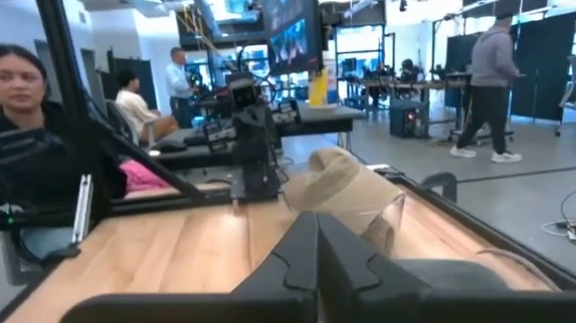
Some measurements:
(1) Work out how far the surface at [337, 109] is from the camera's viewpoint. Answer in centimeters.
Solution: approximately 121.6 cm
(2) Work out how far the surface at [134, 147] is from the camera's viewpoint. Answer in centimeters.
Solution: approximately 75.2 cm
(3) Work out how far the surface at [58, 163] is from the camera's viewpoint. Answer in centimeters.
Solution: approximately 82.4 cm
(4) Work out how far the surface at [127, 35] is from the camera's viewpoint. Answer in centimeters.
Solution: approximately 476.5 cm
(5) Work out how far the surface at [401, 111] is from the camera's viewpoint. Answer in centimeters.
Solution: approximately 468.9 cm
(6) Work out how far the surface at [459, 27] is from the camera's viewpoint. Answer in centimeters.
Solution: approximately 478.8 cm
